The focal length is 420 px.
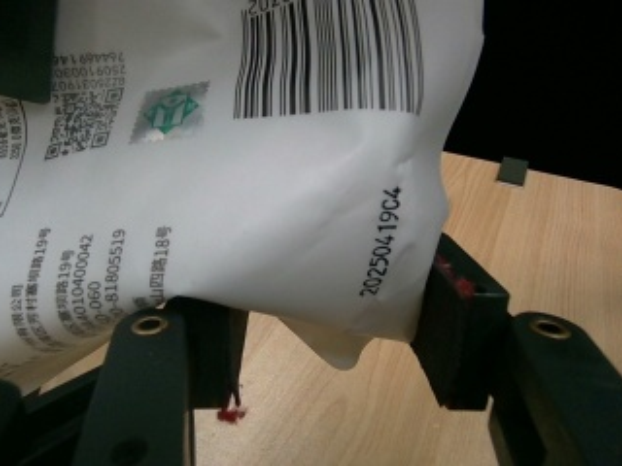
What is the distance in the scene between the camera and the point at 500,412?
74 mm

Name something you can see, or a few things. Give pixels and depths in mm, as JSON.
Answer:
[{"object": "bag", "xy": [259, 175], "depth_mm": 72}]

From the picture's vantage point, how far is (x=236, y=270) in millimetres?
71

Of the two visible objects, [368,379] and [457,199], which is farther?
[457,199]

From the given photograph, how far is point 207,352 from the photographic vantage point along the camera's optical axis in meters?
0.07

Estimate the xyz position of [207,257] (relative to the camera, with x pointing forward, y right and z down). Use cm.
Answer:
(7.1, -1.8, 0.4)

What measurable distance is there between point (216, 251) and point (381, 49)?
4.3 centimetres

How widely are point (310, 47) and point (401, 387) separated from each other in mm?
168

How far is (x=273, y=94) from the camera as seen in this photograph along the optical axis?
0.246 ft

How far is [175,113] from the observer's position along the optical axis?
81 mm

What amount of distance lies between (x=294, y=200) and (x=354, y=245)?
13 mm

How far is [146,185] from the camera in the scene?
0.08 meters

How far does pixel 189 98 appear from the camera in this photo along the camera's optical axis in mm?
80

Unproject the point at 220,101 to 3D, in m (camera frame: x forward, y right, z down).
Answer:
(0.078, -0.017, -0.025)

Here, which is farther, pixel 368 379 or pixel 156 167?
pixel 368 379

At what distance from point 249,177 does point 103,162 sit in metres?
0.03

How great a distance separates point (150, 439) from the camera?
0.152 feet

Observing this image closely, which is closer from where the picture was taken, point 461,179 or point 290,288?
point 290,288
